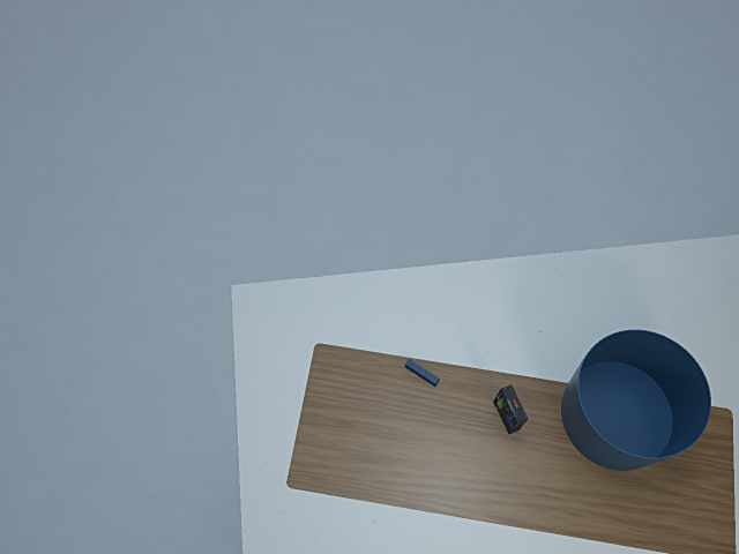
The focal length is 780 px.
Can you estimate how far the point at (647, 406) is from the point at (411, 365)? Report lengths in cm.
33.9
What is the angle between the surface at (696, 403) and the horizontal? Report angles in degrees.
87
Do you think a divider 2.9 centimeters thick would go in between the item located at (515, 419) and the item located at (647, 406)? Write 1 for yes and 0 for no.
1
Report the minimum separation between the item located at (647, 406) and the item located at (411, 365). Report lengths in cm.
17.5
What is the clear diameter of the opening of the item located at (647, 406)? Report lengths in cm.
16.7
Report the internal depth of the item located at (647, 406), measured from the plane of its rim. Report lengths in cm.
11.6
